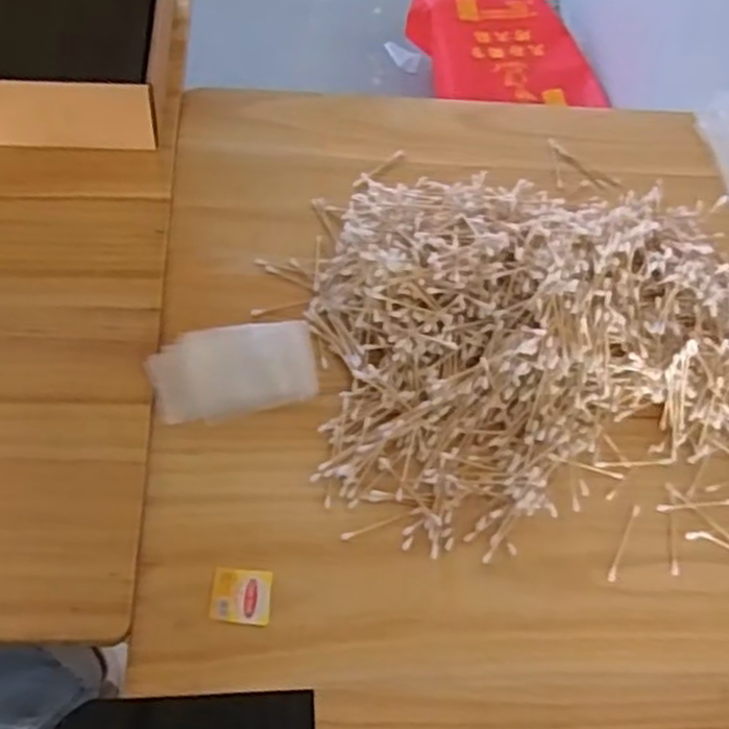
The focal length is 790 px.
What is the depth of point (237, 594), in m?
0.588
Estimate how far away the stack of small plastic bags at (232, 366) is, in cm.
67.6
